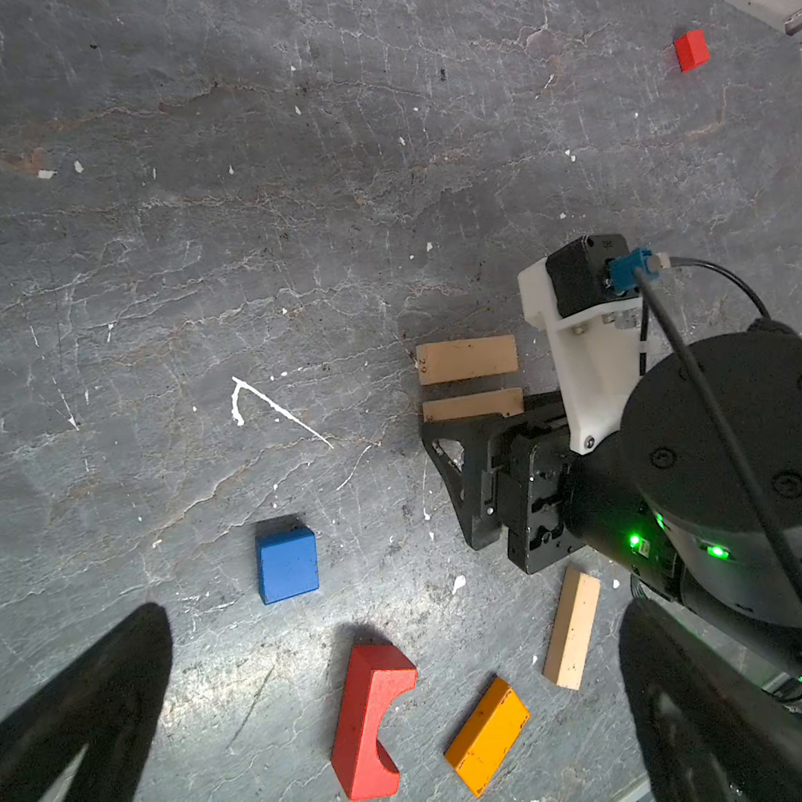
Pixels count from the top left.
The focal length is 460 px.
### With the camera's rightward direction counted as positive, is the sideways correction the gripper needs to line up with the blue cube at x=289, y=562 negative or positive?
negative

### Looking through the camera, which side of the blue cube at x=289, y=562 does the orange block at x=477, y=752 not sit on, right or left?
left

